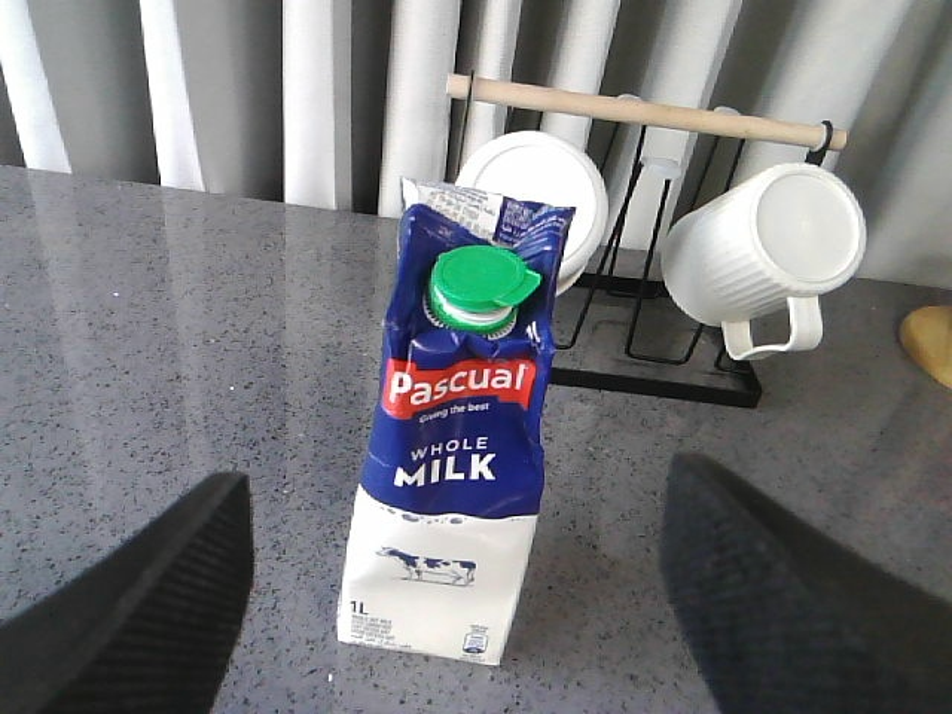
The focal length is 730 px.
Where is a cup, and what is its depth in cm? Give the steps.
Location: (781, 238)
Endpoints: (730, 191), (819, 343)
Size in pixels = sqrt((819 - 730)^2 + (343 - 191)^2) = 176 px
Actual size: about 9.8 cm
Distance = focal length * actual size / size in pixels = 730 * 9.8 / 176 = 40.6 cm
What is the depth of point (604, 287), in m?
0.594
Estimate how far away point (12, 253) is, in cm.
53.7
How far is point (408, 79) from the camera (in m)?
0.565
